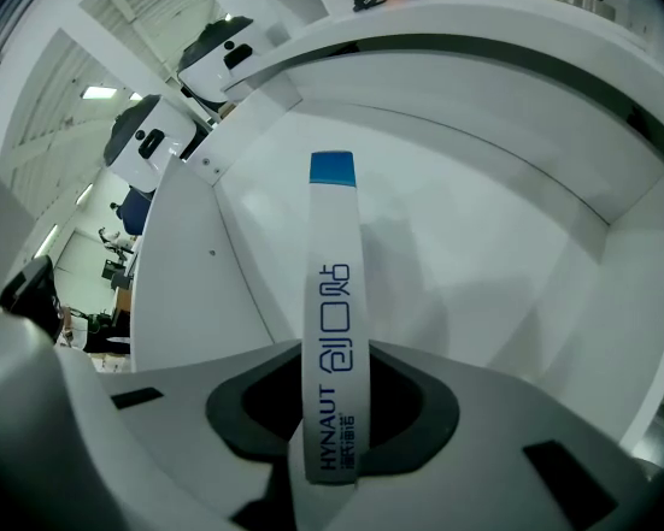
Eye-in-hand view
Is it the case that the spot @ (x=480, y=243) is closer to the camera than the thin white box @ (x=332, y=305)? Answer yes or no.
no

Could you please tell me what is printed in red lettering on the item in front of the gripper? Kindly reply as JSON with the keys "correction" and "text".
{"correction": "The lettering is dark blue, not red.", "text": "HYNAUT 创口贴"}

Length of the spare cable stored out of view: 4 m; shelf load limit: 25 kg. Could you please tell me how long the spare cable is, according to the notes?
The spare cable is 4 m long.

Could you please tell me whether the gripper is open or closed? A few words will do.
Closed on an object

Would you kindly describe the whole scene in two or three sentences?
A wrist or gripper camera looks into an empty, white-walled tray or bin, with a slim white package with a blue end upright in front of the gripper. To the left, there are white and black devices and a bright indoor workspace with ceiling lights. Someone or something partly visible is at the lower left of the background.

